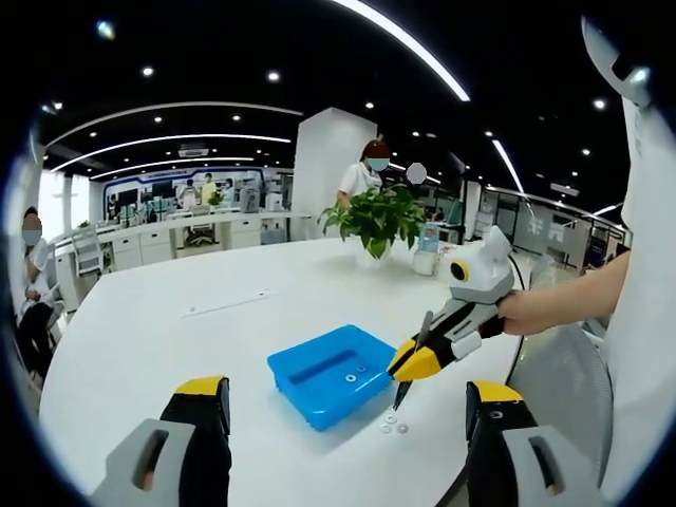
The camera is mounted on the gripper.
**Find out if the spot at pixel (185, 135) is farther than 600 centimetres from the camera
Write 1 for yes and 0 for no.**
0

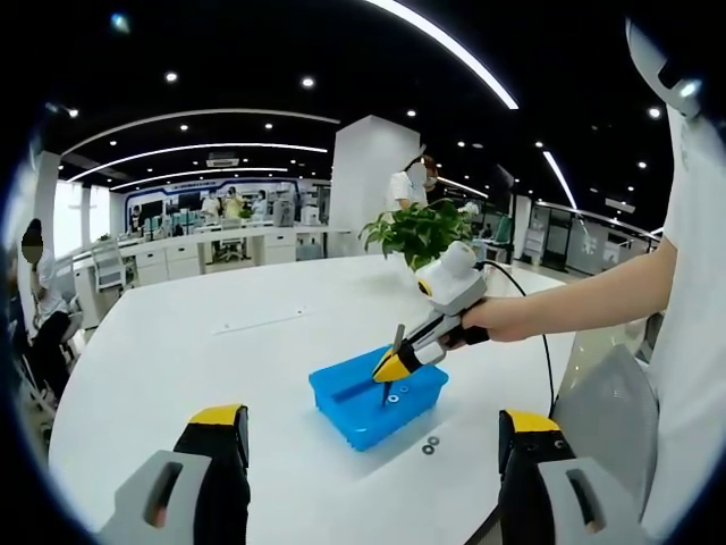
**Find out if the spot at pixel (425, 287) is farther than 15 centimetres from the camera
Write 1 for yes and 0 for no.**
1

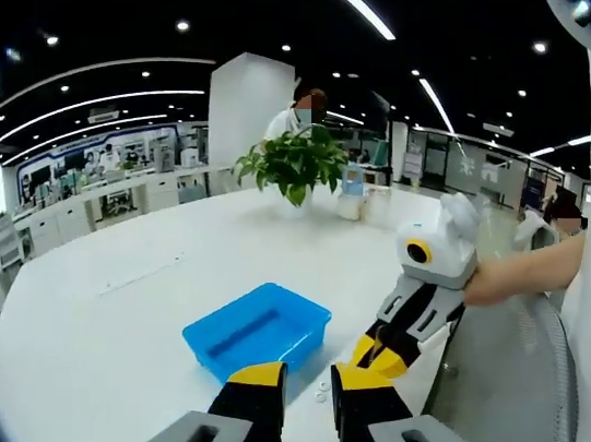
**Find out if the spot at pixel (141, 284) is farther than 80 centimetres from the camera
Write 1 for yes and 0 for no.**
0

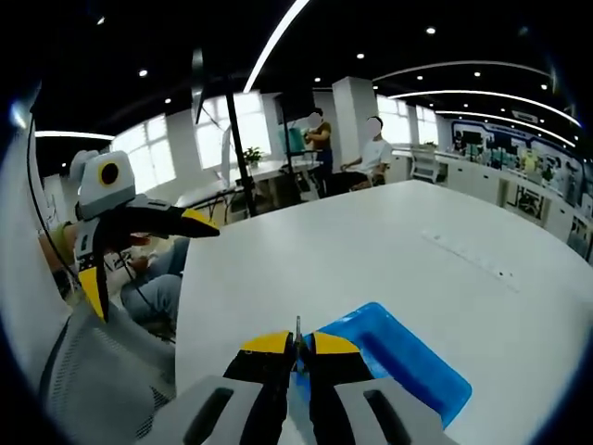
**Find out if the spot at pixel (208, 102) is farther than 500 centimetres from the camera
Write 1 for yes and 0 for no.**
0

